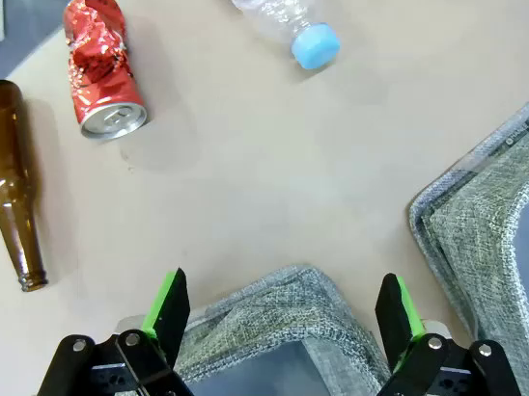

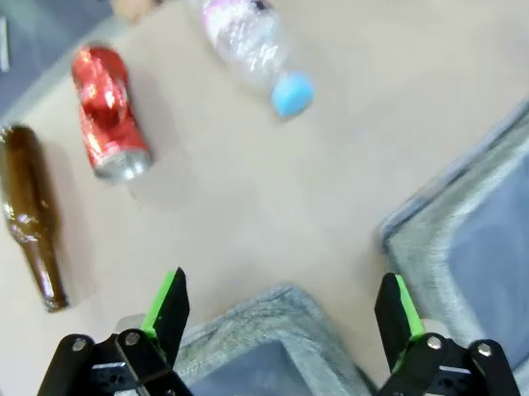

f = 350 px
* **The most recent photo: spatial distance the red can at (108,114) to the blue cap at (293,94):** 15.8 cm
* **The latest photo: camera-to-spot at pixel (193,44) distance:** 32.1 cm
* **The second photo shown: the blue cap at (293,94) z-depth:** 26.4 cm
